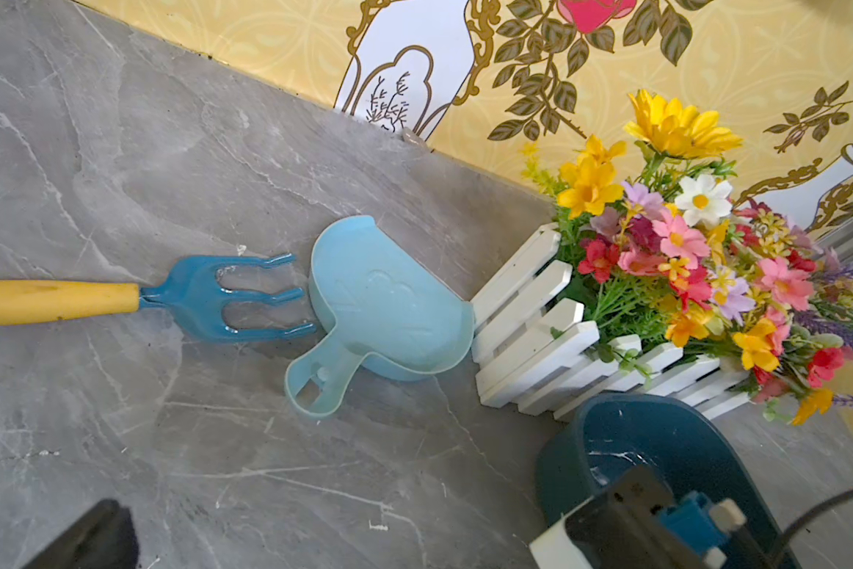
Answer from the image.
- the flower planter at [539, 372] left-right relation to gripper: right
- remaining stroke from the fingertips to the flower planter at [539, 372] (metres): 0.21
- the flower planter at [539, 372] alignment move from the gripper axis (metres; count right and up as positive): (0.13, -0.14)
